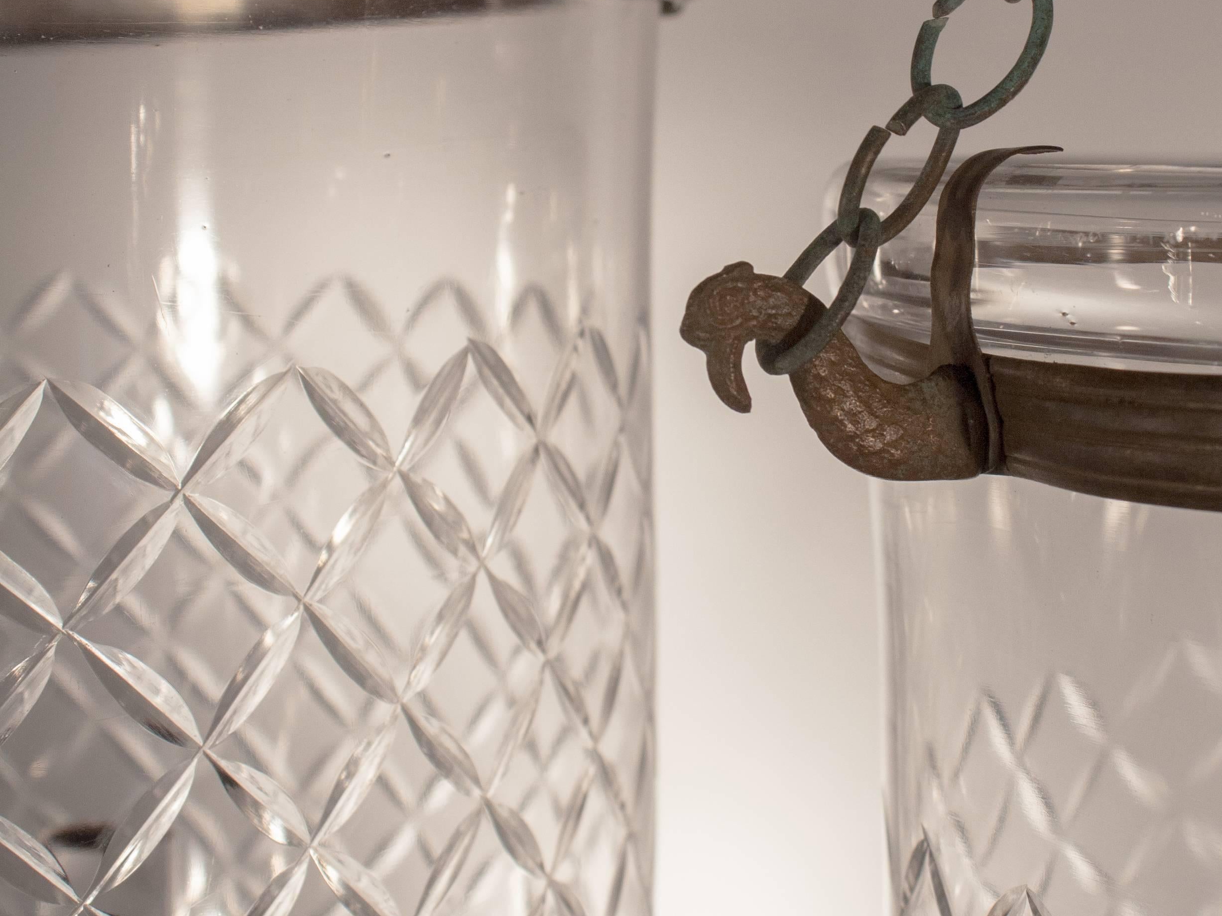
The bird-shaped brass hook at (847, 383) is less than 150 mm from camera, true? No.
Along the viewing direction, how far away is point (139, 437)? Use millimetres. About 328 mm.
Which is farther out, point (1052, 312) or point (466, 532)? Point (466, 532).
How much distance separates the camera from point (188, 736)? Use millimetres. About 335 mm.
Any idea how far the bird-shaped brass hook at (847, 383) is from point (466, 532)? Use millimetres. About 69 mm.
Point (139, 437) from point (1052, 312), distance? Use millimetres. About 110 mm.
